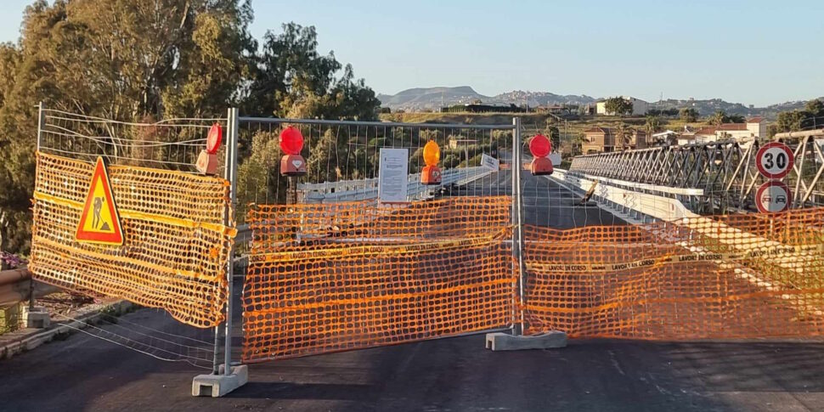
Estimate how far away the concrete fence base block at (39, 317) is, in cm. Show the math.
Opposite edges: (25, 317), (50, 317)
Physical size ≈ 31.2 cm
Size in pixels = 50 - 25 = 25 px
Focal length ≈ 700 px
Distance = focal length · physical size / size in pixels = 700 · 31.2 / 25 = 873.6 cm
